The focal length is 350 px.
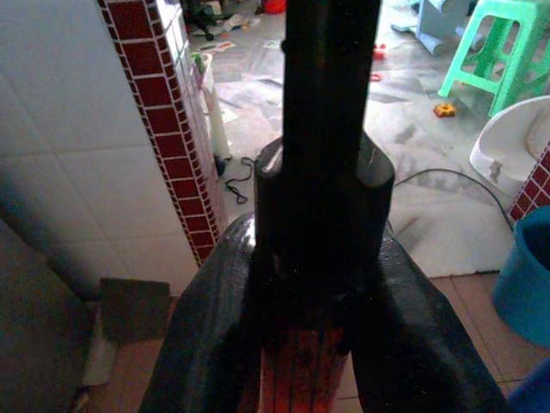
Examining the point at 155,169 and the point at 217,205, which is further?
the point at 217,205

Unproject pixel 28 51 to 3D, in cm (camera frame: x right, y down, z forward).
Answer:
(-34.9, -21.3, 49.4)

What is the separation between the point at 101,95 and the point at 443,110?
4.480ft

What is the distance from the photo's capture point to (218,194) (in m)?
0.856

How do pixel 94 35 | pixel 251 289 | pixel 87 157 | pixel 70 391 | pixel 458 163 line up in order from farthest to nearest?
pixel 458 163 > pixel 70 391 > pixel 87 157 > pixel 94 35 > pixel 251 289

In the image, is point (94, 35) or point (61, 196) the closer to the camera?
point (94, 35)

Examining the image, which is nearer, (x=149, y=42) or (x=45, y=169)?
(x=149, y=42)

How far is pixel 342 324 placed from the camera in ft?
0.225

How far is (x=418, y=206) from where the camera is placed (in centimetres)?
112.6

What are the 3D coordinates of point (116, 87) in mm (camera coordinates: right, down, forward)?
(-244, -176, 531)

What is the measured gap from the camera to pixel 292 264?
6.2 centimetres

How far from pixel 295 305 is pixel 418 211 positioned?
1.138 metres

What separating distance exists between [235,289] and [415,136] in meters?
1.474

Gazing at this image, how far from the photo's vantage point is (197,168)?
0.641 metres

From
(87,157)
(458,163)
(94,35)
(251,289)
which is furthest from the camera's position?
(458,163)

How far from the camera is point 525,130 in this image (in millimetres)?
1214

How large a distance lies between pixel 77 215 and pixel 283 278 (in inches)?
30.78

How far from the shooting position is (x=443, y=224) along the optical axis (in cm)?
106.8

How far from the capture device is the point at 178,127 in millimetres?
577

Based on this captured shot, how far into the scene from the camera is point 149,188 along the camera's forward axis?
67.5 centimetres

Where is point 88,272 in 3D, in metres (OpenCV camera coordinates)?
(-0.468, 0.170, 0.863)

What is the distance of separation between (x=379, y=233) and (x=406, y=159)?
1.327 metres

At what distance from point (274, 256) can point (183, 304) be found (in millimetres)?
18
